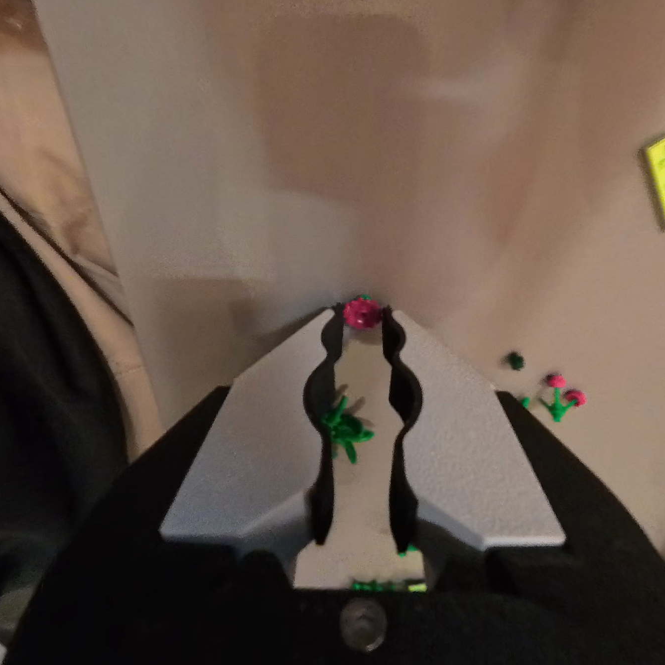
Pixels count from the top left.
Operator: Is the spot at pixel 574,2 in excess of 5 centimetres from the lens?
Robot: Yep.
Operator: Find the distance between the grey table near 456,229 and the camera.
Robot: 13.6 centimetres.
Operator: Less than 6 centimetres between the lens and the spot at pixel 373,222?
Robot: Nope.
Operator: the camera and the spot at pixel 49,275 less than 30 centimetres apart?
Robot: Yep.
